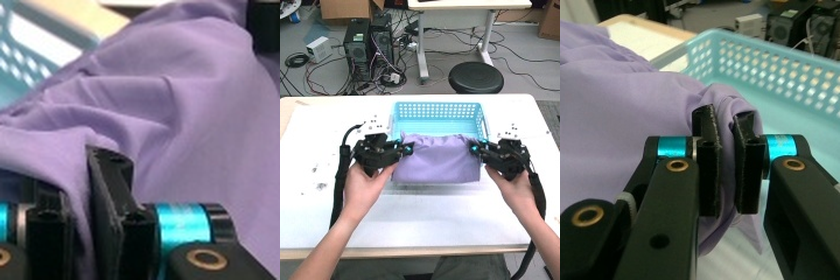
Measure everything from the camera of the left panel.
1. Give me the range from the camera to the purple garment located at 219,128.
15.0 cm
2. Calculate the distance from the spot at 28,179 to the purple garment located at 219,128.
7.3 cm
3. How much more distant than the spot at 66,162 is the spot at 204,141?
4.5 cm
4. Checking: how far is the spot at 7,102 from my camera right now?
39.8 cm
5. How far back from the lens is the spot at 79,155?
10.3 cm
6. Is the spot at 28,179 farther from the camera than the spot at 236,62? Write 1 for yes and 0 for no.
0
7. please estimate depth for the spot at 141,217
8.3 cm
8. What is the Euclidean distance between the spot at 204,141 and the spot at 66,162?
5.6 cm
